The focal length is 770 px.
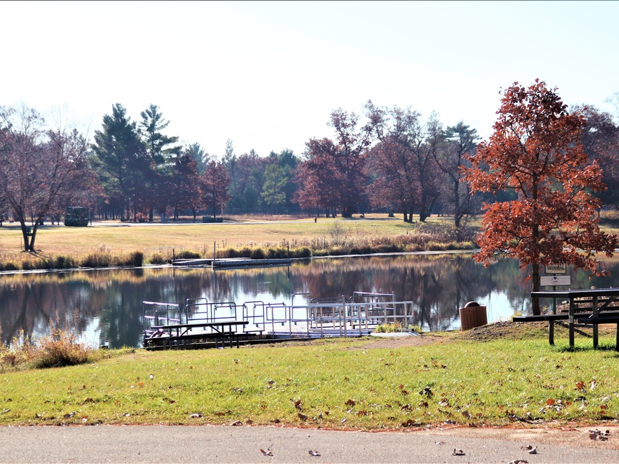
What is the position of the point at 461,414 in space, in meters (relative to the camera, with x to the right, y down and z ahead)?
(1.80, 2.16, 9.16)

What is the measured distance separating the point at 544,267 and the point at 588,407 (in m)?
12.3

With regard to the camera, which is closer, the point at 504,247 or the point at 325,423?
the point at 325,423

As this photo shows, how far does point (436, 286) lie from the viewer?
39921mm

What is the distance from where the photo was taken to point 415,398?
9.94 m

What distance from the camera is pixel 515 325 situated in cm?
1682

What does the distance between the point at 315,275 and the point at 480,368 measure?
36009 millimetres

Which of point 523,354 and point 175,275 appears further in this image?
point 175,275

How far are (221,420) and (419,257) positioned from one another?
171ft

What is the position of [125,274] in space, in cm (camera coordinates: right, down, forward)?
(-1178, 272, 4937)

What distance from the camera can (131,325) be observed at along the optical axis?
93.0 ft

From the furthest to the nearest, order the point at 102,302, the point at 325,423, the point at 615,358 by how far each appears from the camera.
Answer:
the point at 102,302
the point at 615,358
the point at 325,423

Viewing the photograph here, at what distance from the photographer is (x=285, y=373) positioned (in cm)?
1205

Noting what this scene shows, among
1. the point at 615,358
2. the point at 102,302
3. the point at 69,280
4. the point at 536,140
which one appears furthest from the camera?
the point at 69,280

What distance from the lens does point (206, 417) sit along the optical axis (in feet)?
31.7

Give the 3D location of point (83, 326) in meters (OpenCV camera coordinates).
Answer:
(-8.32, 3.48, 28.30)

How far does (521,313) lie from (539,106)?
8608 millimetres

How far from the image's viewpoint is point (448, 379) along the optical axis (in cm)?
1081

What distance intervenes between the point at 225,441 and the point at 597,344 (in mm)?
7423

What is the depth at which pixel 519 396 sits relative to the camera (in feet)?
31.5

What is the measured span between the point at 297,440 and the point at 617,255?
176ft

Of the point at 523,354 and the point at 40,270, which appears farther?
the point at 40,270

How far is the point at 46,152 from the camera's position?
64.7m
